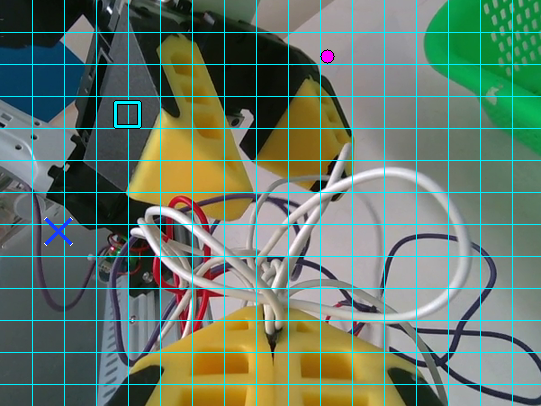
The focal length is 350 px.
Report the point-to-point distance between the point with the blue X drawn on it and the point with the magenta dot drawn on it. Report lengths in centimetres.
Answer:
57.7 cm.
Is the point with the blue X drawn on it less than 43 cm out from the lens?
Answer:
Nope.
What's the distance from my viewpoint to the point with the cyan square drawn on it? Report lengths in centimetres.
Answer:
11.5 cm.
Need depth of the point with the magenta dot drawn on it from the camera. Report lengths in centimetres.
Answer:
51.3 cm.
